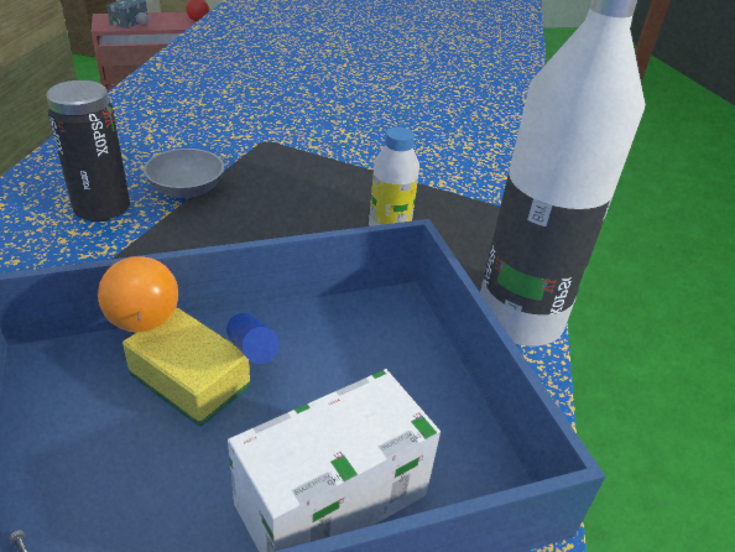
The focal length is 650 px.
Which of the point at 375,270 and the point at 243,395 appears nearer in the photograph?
the point at 243,395

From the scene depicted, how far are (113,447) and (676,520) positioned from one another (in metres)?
1.26

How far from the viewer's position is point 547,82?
0.48 m

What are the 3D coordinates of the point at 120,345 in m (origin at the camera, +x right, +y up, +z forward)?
(-0.218, -0.062, 0.573)

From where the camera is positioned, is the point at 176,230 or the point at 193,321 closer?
the point at 193,321

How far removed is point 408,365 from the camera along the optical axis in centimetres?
58.0

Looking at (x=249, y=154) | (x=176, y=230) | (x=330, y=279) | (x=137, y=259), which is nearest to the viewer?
(x=137, y=259)

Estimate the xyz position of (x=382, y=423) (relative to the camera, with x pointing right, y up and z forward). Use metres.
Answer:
(0.010, -0.098, 0.432)

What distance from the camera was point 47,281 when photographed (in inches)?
21.13

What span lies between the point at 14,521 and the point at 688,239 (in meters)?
2.20

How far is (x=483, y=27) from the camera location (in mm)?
1337

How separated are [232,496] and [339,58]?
872mm

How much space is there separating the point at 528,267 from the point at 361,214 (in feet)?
0.86

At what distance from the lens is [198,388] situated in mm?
492

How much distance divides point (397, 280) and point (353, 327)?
80 millimetres

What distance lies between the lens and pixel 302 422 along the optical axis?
0.43 m

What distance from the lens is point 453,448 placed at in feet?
1.69

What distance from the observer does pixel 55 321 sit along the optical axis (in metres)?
0.56

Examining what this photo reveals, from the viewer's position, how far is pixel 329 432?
1.390 ft

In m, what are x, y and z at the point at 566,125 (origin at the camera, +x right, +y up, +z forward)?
(0.147, 0.111, 0.479)

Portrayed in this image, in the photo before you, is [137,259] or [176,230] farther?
[176,230]

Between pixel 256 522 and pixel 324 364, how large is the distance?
18.0cm

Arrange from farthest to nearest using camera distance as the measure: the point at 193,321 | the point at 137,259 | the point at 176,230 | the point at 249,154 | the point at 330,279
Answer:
the point at 249,154 > the point at 176,230 > the point at 330,279 > the point at 193,321 > the point at 137,259
